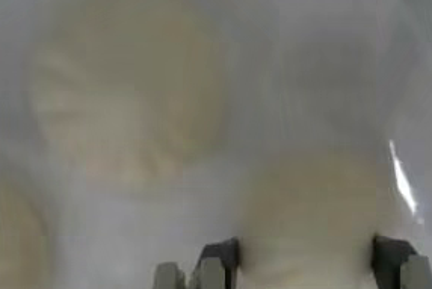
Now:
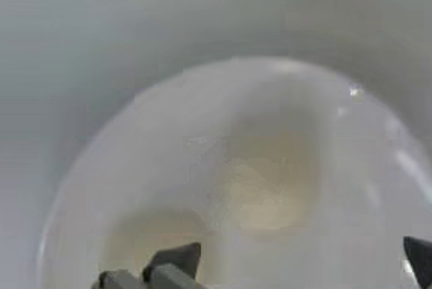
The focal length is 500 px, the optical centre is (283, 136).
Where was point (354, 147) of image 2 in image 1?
[284, 15]
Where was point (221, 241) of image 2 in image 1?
[62, 204]
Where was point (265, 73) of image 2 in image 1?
out of view
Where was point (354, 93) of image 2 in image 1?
out of view
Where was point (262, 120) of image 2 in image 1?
out of view
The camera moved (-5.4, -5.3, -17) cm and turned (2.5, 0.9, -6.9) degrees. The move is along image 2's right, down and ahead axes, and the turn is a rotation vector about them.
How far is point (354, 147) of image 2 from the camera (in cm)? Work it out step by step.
In image 1: (284, 15)
Lens distortion: small
Without the rotation = (284, 15) rotated by (-2.5, -0.9, 6.9) degrees = (289, 38)
Disparity in y = 38 - 147 = -109 px
Pixels from centre = 38 - 136 = -98 px
Depth = (focal length · move down - pixels from centre · move ahead) / disparity = (500 · (-5.3) - (-98) · (-17)) / (-109) = (-2650 - 1666) / (-109) = -4316 / (-109) = 39.6 cm
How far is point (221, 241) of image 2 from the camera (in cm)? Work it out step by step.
In image 1: (62, 204)
Lens distortion: small
Without the rotation = (62, 204) rotated by (-2.5, -0.9, 6.9) degrees = (43, 199)
Disparity in x = 43 - 221 = -178 px
Pixels from centre = 43 - 283 = -240 px
Depth = (focal length · move right - pixels from centre · move ahead) / disparity = (500 · (-5.4) - (-240) · (-17)) / (-178) = (-2700 - 4080) / (-178) = -6780 / (-178) = 38.1 cm
